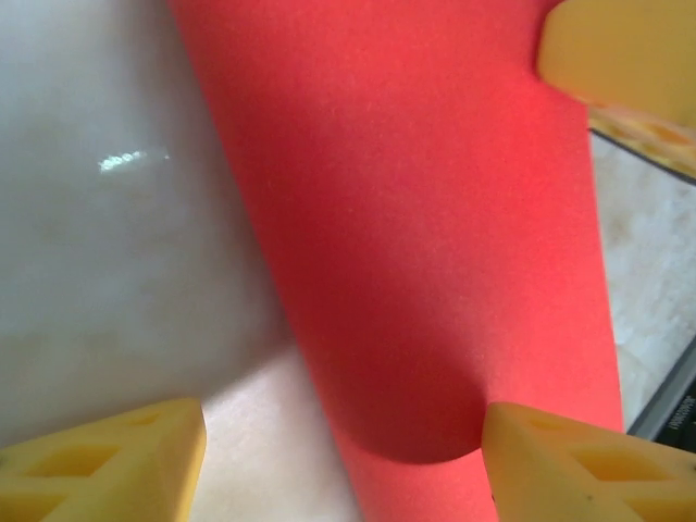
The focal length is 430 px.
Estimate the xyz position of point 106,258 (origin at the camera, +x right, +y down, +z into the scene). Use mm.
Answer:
(-44, -1, 80)

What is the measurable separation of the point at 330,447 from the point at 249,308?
0.170 ft

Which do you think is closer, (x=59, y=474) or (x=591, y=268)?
(x=59, y=474)

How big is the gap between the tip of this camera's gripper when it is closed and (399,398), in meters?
0.013

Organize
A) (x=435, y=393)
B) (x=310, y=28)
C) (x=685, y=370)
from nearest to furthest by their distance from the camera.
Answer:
(x=310, y=28) < (x=435, y=393) < (x=685, y=370)

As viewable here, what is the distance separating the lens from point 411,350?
0.289ft

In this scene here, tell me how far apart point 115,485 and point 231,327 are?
4.2 cm

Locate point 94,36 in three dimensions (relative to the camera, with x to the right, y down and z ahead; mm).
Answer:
(-42, -39, 72)

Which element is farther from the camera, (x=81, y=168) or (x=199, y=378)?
(x=199, y=378)

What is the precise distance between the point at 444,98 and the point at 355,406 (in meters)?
0.066

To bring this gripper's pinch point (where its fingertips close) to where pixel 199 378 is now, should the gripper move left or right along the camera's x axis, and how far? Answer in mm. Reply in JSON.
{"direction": "left", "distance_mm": 32}

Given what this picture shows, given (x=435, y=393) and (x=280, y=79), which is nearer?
(x=280, y=79)

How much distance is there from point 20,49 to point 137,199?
0.028 metres

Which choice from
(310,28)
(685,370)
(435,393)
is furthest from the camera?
(685,370)

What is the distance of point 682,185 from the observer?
0.265 metres

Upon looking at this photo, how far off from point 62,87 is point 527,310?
0.327 feet

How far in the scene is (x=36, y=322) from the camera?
0.245ft

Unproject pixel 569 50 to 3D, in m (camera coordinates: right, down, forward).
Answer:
(0.039, -0.037, 0.073)

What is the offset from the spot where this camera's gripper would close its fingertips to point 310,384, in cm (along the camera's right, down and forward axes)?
(-0.9, -0.2, 2.1)

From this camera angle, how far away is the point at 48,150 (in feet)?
0.234

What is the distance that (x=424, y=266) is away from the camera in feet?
0.273

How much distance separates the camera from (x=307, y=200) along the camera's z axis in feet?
0.251

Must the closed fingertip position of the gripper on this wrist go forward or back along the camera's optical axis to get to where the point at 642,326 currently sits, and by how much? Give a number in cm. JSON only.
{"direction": "forward", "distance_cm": 17.1}

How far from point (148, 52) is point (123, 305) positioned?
0.156ft

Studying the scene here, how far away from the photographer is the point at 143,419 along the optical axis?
0.079 meters

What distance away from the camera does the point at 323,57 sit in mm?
70

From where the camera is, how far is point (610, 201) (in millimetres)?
206
